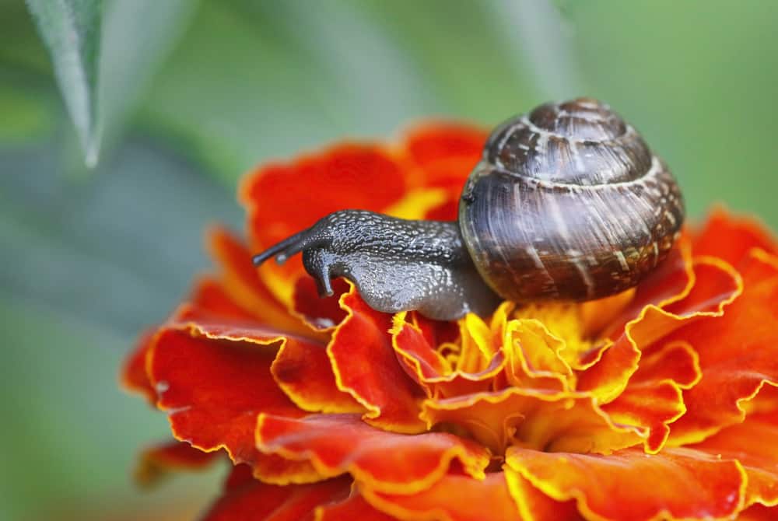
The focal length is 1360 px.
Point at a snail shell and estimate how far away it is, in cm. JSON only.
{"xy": [568, 205], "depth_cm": 11.9}
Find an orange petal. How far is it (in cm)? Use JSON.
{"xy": [369, 450], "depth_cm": 10.7}
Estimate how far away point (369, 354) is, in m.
0.114
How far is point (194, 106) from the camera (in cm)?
15.4
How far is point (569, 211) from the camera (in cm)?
11.9
